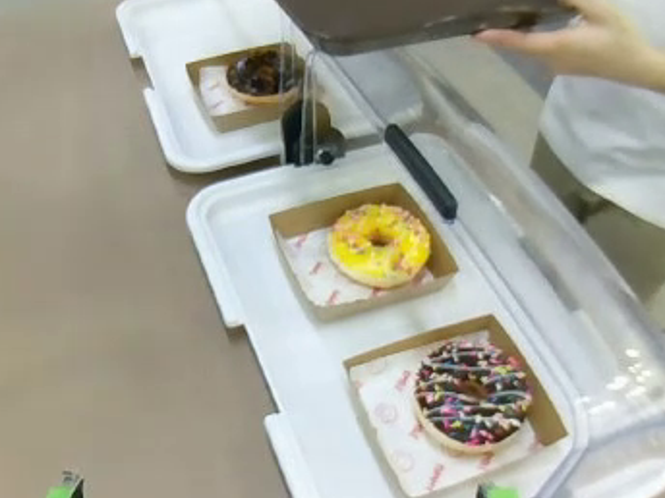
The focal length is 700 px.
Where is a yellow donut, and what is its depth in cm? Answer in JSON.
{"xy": [377, 240], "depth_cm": 65.4}
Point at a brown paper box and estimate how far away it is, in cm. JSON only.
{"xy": [318, 215], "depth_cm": 68.5}
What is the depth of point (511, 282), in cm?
40.6
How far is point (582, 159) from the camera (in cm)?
84.7
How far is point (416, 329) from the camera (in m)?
0.60
